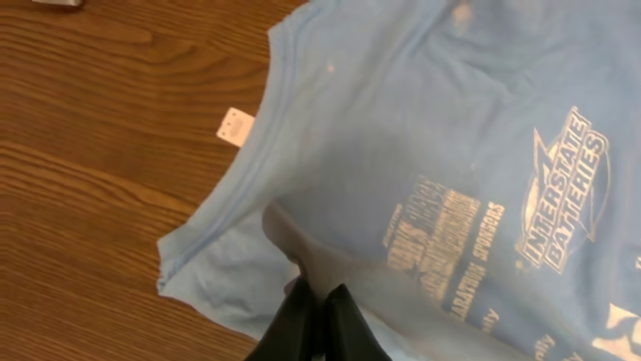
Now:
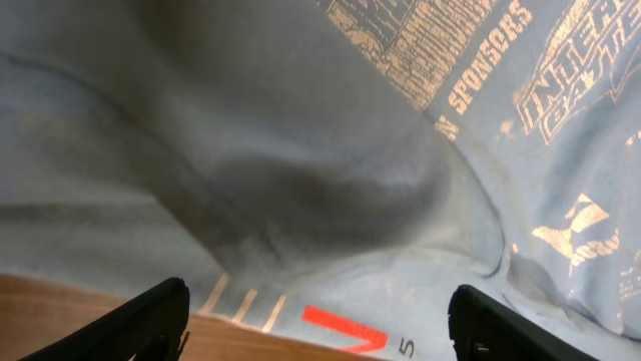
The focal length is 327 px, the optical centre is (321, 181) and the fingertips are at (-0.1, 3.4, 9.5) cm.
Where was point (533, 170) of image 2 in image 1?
[560, 292]
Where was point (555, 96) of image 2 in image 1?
[544, 244]
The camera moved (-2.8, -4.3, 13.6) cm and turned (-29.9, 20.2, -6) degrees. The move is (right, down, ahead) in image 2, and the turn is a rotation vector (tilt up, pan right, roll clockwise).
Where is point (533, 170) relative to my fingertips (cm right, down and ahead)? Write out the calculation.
In image 1: (560, 292)
Lens distortion: small
Corrected for the turn = (560, 292) rotated by (29.9, -20.2, 6) degrees = (405, 126)
Parallax in x = 405 - 533 = -128 px
Pixels from centre = 405 - 321 = 84 px
Depth = (focal length * move right - pixels from centre * move ahead) / parallax = (327 * (-2.8) - 84 * 13.6) / (-128) = (-915.6 - 1142.4) / (-128) = -2058 / (-128) = 16.1 cm
Right of the camera: about 10.6 cm
Down from the camera: about -0.5 cm
From the fingertips = (right, down, depth) - fingertips = (10.6, -0.5, 16.1) - (-0.1, 3.4, 9.5) = (10.7, -3.9, 6.6) cm
Between the fingers? no
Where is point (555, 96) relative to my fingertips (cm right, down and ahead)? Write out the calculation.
In image 1: (544, 244)
Lens distortion: small
Corrected for the turn = (544, 244) rotated by (29.9, -20.2, 6) degrees = (407, 86)
Parallax in x = 407 - 555 = -148 px
Pixels from centre = 407 - 321 = 86 px
Depth = (focal length * move right - pixels from centre * move ahead) / parallax = (327 * (-2.8) - 86 * 13.6) / (-148) = (-915.6 - 1169.6) / (-148) = -2085.2 / (-148) = 14.1 cm
Right of the camera = (x - centre x) * depth / focal length = (555 - 321) * 14.1 / 327 = 10.1 cm
Down from the camera = (y - centre y) * depth / focal length = (96 - 181) * 14.1 / 327 = -3.7 cm
From the fingertips = (right, down, depth) - fingertips = (10.1, -3.7, 14.1) - (-0.1, 3.4, 9.5) = (10.2, -7.1, 4.6) cm
Between the fingers? no
